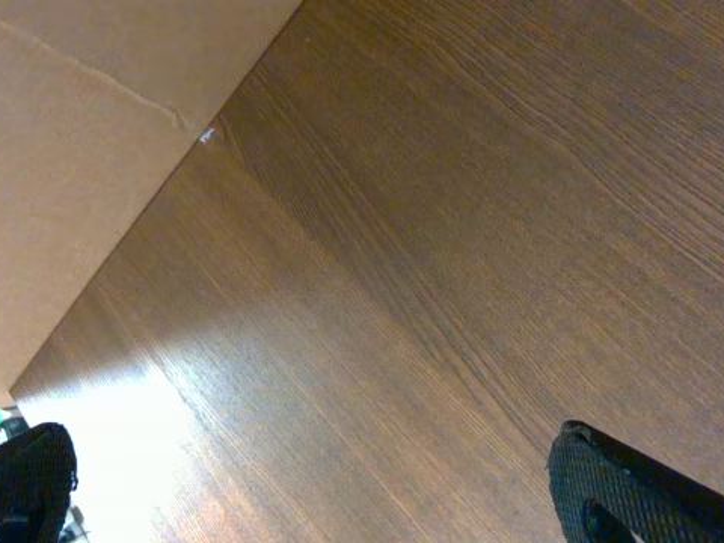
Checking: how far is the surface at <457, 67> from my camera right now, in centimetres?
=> about 39.4 cm
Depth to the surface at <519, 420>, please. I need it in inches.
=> about 14.4 in
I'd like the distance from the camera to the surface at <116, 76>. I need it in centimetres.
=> about 35.3 cm
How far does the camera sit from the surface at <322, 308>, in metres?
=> about 0.417 m
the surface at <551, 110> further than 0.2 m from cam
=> yes
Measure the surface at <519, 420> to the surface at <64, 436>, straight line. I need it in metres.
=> about 0.333 m
